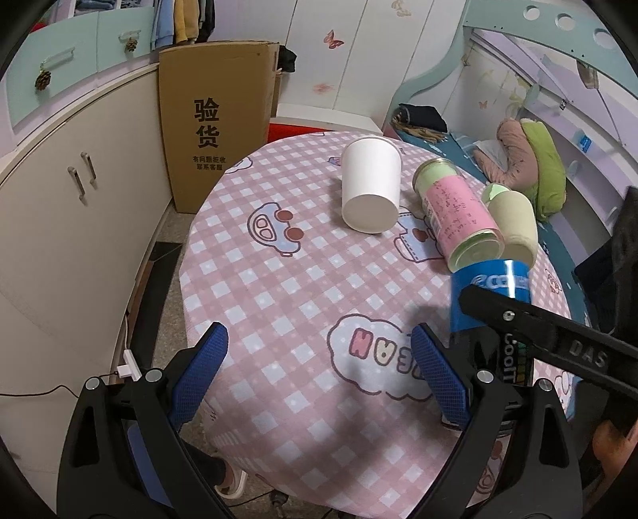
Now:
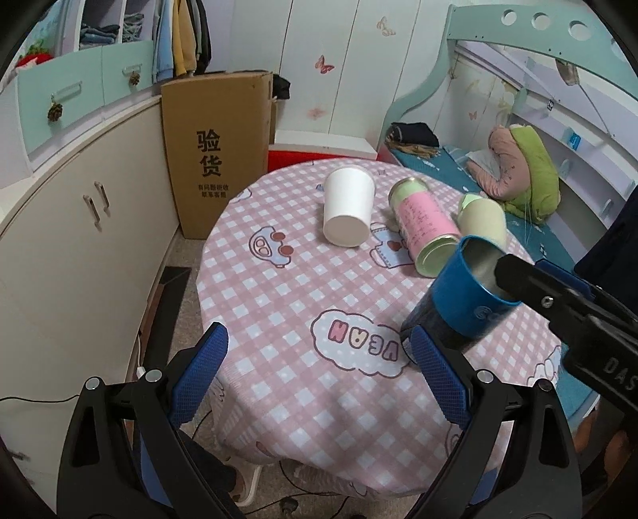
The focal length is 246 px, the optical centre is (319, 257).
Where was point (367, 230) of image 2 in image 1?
[396, 214]
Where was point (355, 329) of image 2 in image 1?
[381, 341]
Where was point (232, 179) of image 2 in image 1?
[229, 153]
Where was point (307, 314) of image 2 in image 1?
[322, 321]
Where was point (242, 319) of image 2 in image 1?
[237, 326]
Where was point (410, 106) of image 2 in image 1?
[420, 88]
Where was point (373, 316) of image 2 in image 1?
[401, 323]
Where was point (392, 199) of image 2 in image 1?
[418, 180]
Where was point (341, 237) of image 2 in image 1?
[363, 221]
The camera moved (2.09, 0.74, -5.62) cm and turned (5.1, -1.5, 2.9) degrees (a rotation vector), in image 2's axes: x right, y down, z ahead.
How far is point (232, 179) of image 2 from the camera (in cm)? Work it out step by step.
In image 1: (229, 153)
Lens distortion: too large to triangulate
Depth: about 101.2 cm
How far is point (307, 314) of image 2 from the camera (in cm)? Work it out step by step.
In image 1: (322, 321)
Lens distortion: small
Corrected for the turn = (322, 321) rotated by (-5.1, 1.5, -2.9) degrees = (333, 345)
Disparity in y = 345 - 314 = 31 px
Pixels from centre = 345 - 257 = 88 px
Depth = (focal length * move down - pixels from centre * move ahead) / disparity = (246 * 0.74 - 88 * (-5.62)) / 31 = (182.04 - (-494.56)) / 31 = 676.6 / 31 = 21.8 cm
